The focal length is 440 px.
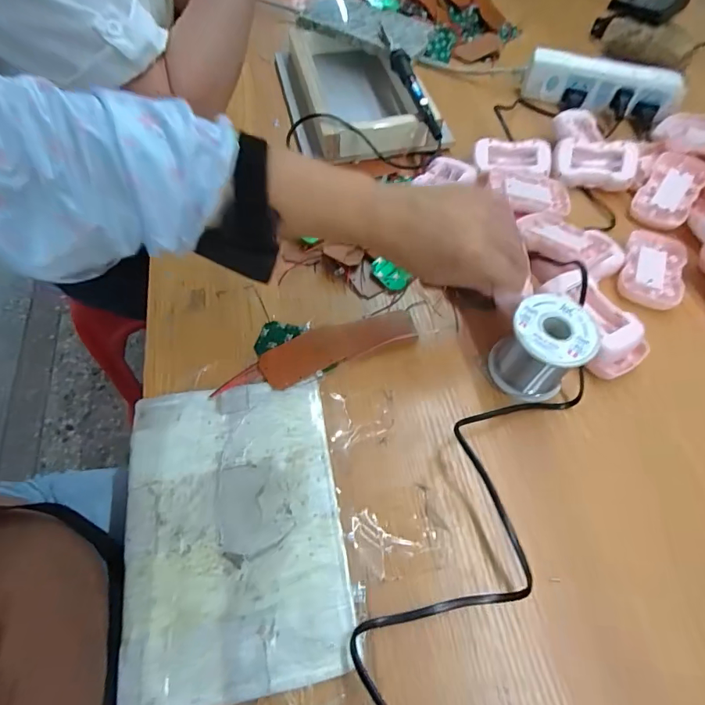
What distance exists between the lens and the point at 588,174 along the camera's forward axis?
493 millimetres

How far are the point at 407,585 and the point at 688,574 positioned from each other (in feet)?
0.717

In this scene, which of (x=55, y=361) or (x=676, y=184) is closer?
(x=676, y=184)

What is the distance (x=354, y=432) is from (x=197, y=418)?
0.121 meters

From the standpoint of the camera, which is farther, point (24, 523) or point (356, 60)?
point (356, 60)

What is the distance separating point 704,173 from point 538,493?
0.409 metres

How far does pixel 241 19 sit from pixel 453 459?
50.2 cm

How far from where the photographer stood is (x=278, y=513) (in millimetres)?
305

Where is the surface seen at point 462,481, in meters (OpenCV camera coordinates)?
(0.081, 0.096, 0.326)

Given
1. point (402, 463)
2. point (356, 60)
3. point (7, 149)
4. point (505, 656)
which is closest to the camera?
point (7, 149)

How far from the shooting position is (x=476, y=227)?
0.294 metres

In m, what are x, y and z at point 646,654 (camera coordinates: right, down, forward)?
(0.196, 0.201, 0.294)

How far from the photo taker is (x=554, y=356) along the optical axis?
0.314 meters

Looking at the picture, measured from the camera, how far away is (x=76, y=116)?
0.787 ft

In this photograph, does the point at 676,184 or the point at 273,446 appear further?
the point at 676,184

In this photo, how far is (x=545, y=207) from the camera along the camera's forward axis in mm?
462

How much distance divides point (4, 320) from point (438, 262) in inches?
54.65

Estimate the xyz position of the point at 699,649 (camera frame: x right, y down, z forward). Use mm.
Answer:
(241, 206, 306)

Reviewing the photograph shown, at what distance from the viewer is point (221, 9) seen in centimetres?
47.4

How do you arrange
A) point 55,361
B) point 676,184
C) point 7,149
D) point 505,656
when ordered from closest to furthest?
point 7,149 < point 505,656 < point 676,184 < point 55,361

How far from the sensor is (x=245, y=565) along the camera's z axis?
0.287 m

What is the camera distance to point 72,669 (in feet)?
0.931

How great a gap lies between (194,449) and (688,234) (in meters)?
0.524
